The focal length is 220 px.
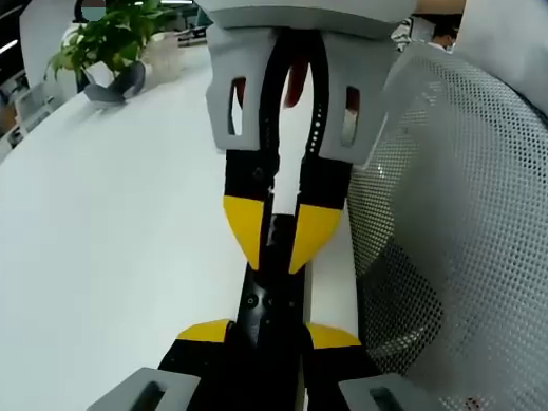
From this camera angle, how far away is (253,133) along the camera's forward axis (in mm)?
93

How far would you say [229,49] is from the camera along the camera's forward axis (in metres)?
0.079

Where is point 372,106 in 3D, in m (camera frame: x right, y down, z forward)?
(0.042, -0.042, 0.082)

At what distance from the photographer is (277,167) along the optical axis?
0.103 m

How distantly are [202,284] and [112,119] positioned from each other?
41.2 centimetres

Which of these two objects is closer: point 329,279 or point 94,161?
point 329,279

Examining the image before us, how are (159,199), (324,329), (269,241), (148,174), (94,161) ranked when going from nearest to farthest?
(324,329) < (269,241) < (159,199) < (148,174) < (94,161)

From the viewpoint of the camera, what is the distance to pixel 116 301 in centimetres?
12.4

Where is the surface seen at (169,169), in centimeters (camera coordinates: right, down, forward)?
(-11.4, -4.0, 22.3)

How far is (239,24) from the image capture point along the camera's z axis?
0.232ft

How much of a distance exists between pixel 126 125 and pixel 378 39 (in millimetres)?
400

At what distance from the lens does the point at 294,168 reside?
0.225 m

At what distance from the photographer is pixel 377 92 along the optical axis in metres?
0.078

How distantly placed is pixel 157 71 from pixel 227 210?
1.835 feet

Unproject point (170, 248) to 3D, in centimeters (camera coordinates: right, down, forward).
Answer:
(-8.0, 3.3, 15.9)

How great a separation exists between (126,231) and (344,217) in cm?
19.1

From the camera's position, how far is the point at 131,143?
26.8 cm

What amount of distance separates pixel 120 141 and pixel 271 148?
304 millimetres

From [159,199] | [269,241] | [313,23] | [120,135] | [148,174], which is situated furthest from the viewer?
[120,135]

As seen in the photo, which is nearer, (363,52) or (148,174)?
(363,52)

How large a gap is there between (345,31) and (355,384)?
12.8 cm

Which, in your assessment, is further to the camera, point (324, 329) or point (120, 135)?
point (120, 135)

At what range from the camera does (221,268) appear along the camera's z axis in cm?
14.9
